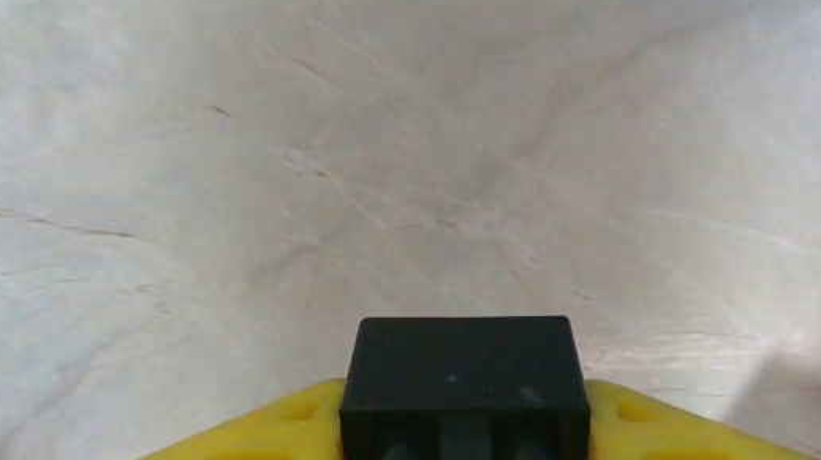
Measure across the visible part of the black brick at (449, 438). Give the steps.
Real size ≈ 3.0 cm
Endpoints: (342, 438), (589, 438)
Apparent size = 589 - 342 = 247 px
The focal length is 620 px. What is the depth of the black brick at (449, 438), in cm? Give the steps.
Depth = focal length · real size / apparent size = 620 · 3.0 / 247 = 7.5 cm
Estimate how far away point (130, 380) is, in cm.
16.3
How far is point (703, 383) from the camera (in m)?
0.164
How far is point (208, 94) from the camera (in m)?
0.144
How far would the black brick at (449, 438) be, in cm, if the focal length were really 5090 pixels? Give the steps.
Depth = focal length · real size / apparent size = 5090 · 3.0 / 247 = 61.8 cm
